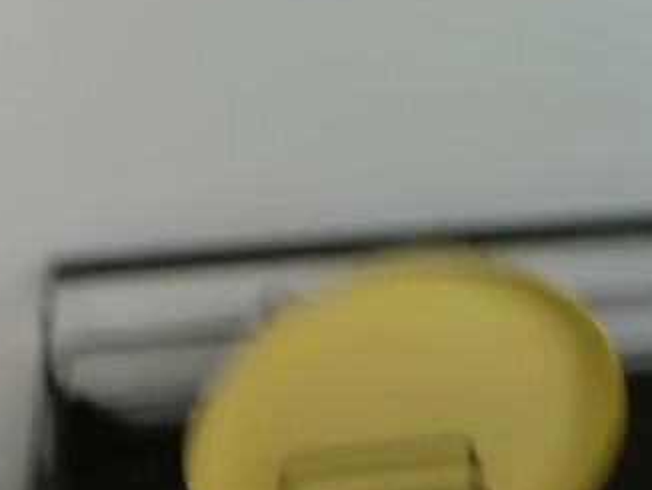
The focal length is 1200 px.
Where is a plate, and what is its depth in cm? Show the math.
Location: (441, 391)
Opposite edges: (203, 399), (625, 399)
Span in pixels = 625 - 203 = 422 px
True span: about 19.3 cm
Depth = focal length * true span / span in pixels = 1200 * 19.3 / 422 = 54.9 cm
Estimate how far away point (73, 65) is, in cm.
53.9
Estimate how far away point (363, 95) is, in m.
0.588
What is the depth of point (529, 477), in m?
0.573
